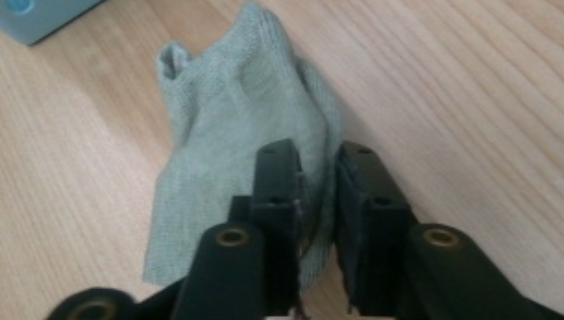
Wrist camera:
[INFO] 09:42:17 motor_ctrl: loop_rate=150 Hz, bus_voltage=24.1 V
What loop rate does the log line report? The log line reports a loop rate of 150 Hz.
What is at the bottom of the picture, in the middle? Black gripper fingers
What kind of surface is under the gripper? It is a light surface with a wood grain.
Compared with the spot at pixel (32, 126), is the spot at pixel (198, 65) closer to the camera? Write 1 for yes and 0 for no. 1
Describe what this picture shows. A black two-fingered gripper is at a grayish-green piece of knit fabric that looks like a sock, with part of a blue object in the corner.
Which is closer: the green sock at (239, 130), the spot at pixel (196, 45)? The green sock at (239, 130).
